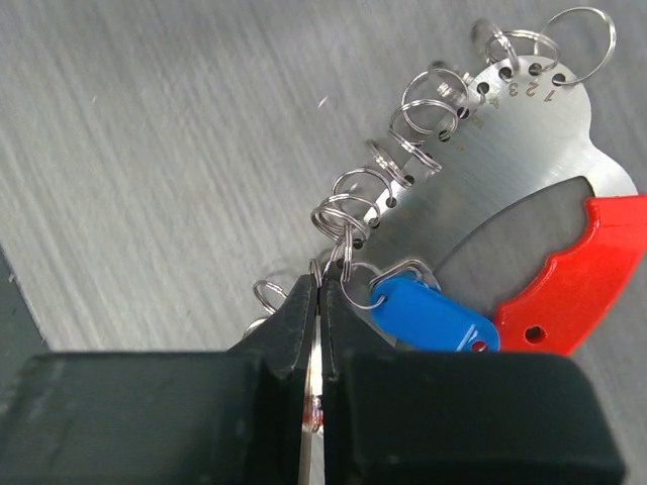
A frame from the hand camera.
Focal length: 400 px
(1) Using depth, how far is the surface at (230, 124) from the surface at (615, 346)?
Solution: around 16.7 centimetres
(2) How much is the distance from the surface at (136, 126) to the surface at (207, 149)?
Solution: around 3.5 centimetres
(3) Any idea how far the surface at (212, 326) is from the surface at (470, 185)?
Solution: around 12.2 centimetres
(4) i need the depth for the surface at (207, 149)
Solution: around 16.4 centimetres
